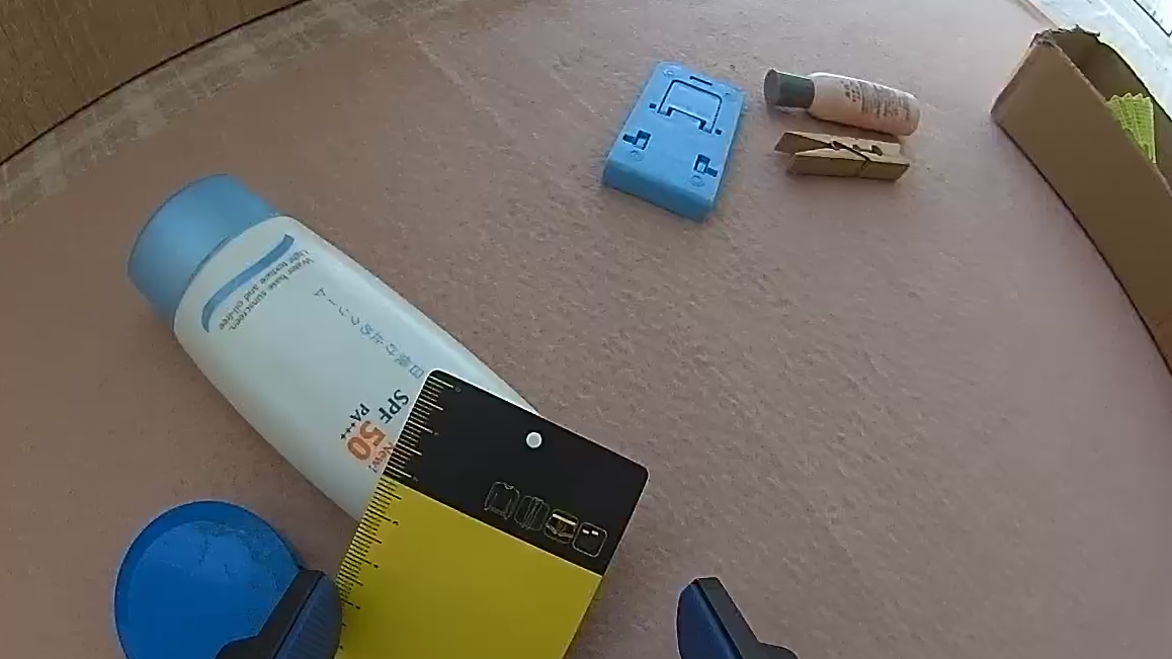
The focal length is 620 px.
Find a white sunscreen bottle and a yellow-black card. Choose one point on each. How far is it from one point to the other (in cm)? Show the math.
White sunscreen bottle: at (284, 334), depth ≈ 13.4 cm
Yellow-black card: at (477, 618), depth ≈ 12.4 cm
Gap across the image ≈ 7.4 cm
Depth gap = 13.4 − 12.4 = 1.0 cm
Straight-line distance = √(gap across the image² + depth gap²) = √(7.4² + 1.0²) = 7.5 cm
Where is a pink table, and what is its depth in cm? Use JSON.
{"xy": [859, 435], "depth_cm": 16.3}
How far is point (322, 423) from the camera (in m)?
0.130
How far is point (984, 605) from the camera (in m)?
0.144
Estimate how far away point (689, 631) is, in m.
0.110
